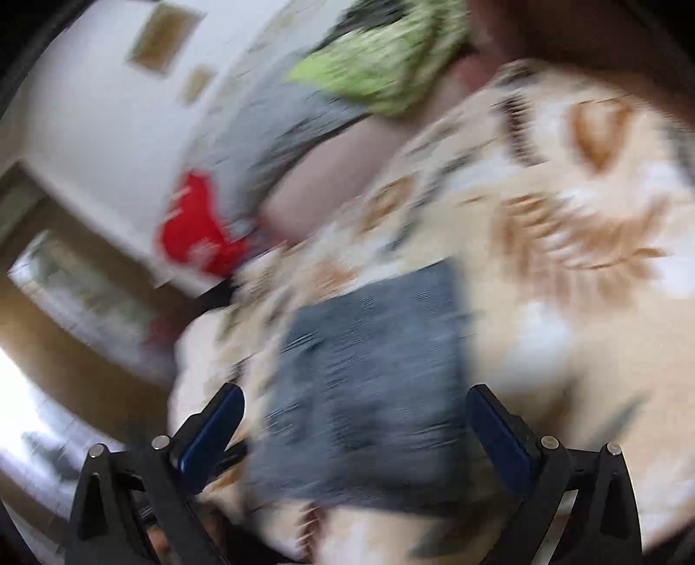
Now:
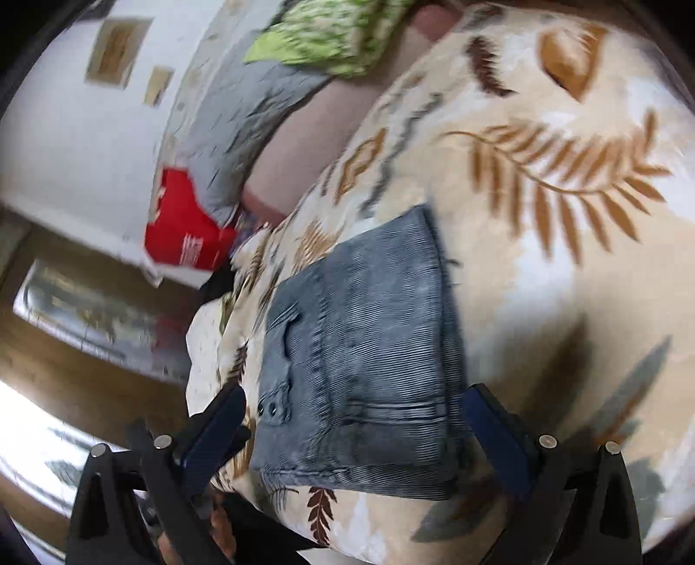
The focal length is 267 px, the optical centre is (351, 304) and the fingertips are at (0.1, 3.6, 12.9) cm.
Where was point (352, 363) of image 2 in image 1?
[368, 395]
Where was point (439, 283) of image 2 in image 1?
[454, 334]
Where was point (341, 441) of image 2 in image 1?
[352, 463]
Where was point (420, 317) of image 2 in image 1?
[434, 361]
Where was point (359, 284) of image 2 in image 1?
[381, 324]
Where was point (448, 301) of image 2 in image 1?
[459, 351]
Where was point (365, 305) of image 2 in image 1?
[385, 344]
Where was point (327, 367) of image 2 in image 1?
[344, 395]
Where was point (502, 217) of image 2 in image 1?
[513, 282]
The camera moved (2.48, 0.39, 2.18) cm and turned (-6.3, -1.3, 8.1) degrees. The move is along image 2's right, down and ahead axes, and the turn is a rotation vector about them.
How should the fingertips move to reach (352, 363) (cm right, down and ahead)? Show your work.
Same point in image 1: (368, 395)
Lens distortion: small
Corrected for the turn = (368, 395) rotated by (6.3, 1.3, -8.1) degrees = (384, 360)
Shift in x = 384 − 352 = 32 px
Pixels from centre = 384 − 351 = 33 px
Depth = (focal length × move right − pixels from centre × move ahead) ÷ shift = (267 × 2.48 − 33 × 2.18) ÷ 32 = (662.16 − 71.94) ÷ 32 = 590.22 ÷ 32 = 18.4 cm
Right of the camera = (x − centre x) × depth ÷ focal length = (352 − 351) × 18.4 ÷ 267 = 0.1 cm
Down from the camera = (y − centre y) × depth ÷ focal length = (363 − 304) × 18.4 ÷ 267 = 4.1 cm
From the fingertips = (right, down, depth) − fingertips = (0.1, 4.1, 18.4) − (0.1, 3.6, 12.9) = (0.0, 0.5, 5.5) cm
Would the fingertips close on that exact spot? no
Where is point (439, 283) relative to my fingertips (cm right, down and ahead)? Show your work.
Same point in image 1: (454, 334)
Lens distortion: too large to triangulate
Depth ≈ 15.9 cm
Right of the camera ≈ 5.5 cm
Down from the camera ≈ -1.3 cm
From the fingertips = (right, down, depth) − fingertips = (5.5, -1.3, 15.9) − (0.1, 3.6, 12.9) = (5.4, -4.9, 3.0) cm
Would the fingertips close on that exact spot? no
